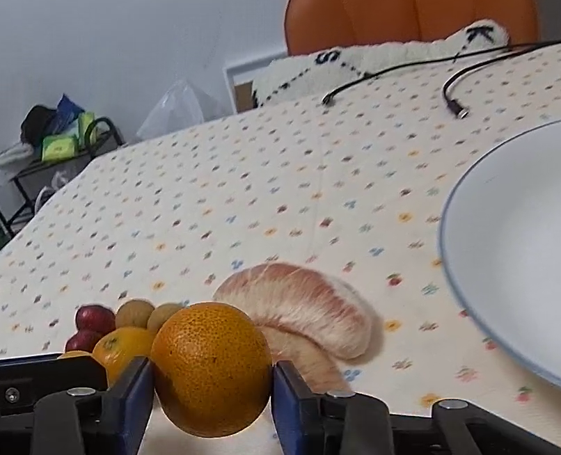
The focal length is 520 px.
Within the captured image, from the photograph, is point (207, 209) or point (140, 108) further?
point (140, 108)

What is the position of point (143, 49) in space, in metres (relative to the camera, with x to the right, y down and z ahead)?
(-0.476, -0.644, 1.745)

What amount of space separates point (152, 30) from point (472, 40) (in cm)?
129.1

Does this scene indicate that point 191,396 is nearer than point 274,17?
Yes

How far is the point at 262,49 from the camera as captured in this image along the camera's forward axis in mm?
1702

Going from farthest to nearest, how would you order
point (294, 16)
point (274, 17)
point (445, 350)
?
point (274, 17)
point (294, 16)
point (445, 350)

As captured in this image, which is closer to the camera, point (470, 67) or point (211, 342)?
point (211, 342)

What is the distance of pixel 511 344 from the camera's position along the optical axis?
15.9 centimetres

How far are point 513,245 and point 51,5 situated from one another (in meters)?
1.917

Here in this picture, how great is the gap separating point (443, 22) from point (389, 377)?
0.780 metres

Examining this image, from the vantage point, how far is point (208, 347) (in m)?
0.131

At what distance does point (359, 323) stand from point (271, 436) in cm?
6.2

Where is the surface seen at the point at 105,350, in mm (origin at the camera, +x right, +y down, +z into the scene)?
(-82, 59, 232)

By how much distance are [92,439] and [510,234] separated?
0.214 metres

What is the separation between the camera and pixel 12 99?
1.912 m

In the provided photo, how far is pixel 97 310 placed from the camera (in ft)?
0.931

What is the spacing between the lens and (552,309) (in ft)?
0.665

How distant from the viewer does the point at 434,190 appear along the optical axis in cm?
31.2

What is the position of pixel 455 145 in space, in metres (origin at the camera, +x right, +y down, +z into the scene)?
(0.126, -0.058, 0.356)

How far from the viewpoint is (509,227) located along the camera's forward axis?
24.0cm

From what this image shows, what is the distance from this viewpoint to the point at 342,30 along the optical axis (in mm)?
902

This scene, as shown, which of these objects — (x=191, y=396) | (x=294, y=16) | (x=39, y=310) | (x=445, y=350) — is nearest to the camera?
(x=191, y=396)

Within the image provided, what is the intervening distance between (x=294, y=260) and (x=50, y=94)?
75.06 inches
